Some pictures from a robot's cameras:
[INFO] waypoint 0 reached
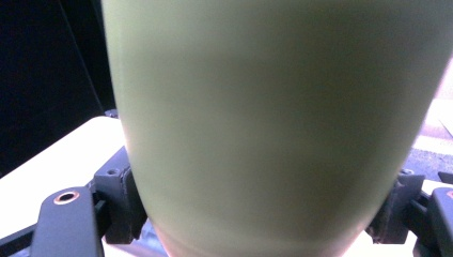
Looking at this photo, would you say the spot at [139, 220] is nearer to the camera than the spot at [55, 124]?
yes
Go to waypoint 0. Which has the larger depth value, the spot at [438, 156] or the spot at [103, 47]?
Comparing how far the spot at [438, 156] and the spot at [103, 47] are from the camera, the farther is the spot at [438, 156].
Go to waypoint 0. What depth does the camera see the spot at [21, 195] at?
The spot at [21, 195] lies at roughly 39.5 cm from the camera.
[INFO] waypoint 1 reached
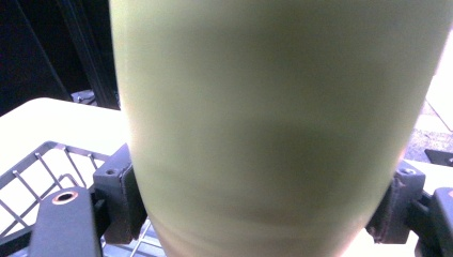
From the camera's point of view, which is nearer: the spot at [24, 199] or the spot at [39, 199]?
Out of the spot at [24, 199] and the spot at [39, 199], closest to the camera is the spot at [39, 199].
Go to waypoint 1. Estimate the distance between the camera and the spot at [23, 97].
The spot at [23, 97] has a depth from the camera of 102.6 cm.
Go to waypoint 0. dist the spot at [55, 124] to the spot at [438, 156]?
The spot at [55, 124] and the spot at [438, 156] are 225.5 cm apart.
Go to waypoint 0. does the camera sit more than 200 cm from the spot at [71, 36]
no
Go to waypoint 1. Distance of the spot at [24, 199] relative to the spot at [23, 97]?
Going straight from the spot at [23, 97] to the spot at [24, 199] covers 101.3 cm.
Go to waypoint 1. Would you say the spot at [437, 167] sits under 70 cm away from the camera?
yes
